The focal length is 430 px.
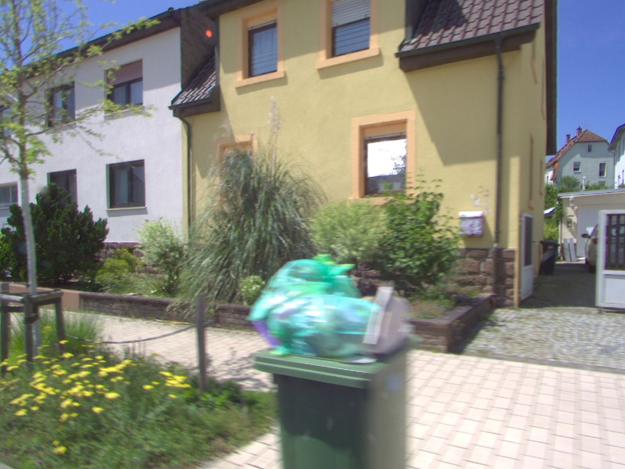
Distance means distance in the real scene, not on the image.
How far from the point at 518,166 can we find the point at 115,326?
7.54 m

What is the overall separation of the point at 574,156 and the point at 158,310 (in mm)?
72591

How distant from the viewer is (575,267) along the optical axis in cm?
1494

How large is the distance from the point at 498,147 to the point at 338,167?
10.4 feet

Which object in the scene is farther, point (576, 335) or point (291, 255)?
point (291, 255)

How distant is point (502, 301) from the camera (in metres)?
7.59

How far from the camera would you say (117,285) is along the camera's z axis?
32.9ft

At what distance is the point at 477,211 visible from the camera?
25.9 ft

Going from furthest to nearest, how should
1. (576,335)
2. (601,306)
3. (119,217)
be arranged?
(119,217)
(601,306)
(576,335)

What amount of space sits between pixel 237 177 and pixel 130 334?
3.09 meters

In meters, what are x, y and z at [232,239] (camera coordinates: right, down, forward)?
(-1.40, 0.09, 7.59)

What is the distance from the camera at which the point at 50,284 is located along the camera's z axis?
10799 millimetres

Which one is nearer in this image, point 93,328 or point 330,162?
point 93,328

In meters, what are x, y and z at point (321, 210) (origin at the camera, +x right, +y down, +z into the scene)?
(0.16, -0.41, 7.79)

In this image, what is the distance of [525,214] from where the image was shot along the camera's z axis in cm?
771

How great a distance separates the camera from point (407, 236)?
21.2 feet

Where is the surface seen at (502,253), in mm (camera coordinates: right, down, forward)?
(3309, 316, 7592)

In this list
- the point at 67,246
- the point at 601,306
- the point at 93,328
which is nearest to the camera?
the point at 93,328

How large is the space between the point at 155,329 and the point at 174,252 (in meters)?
1.72

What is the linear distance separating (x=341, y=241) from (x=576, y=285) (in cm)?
713

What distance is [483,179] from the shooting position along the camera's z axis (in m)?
7.83

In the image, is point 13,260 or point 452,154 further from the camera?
point 13,260

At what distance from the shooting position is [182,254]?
8840mm
